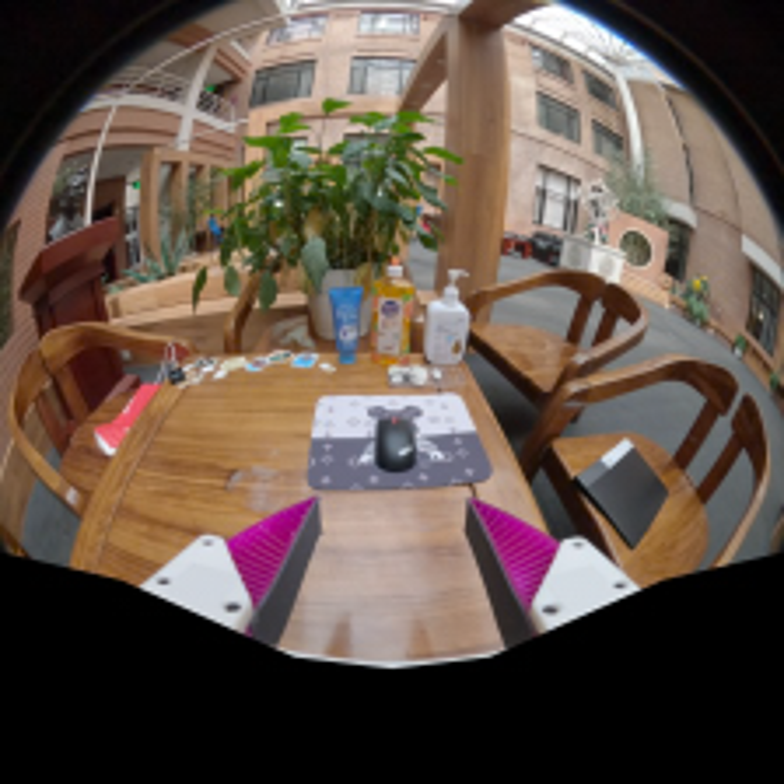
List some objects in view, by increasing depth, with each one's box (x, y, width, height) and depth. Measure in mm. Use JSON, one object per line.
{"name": "black computer mouse", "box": [374, 416, 42, 56], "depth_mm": 421}
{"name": "gray mouse pad", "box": [308, 392, 182, 98], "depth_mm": 434}
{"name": "black notebook", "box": [574, 438, 94, 112], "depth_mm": 544}
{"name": "yellow liquid bottle", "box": [371, 259, 45, 105], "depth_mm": 555}
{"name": "blue tube", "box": [329, 287, 35, 77], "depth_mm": 576}
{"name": "white pump bottle", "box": [424, 270, 45, 94], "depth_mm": 588}
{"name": "wooden chair", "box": [466, 270, 182, 140], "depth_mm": 1051}
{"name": "wooden chair", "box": [224, 270, 203, 84], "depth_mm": 1614}

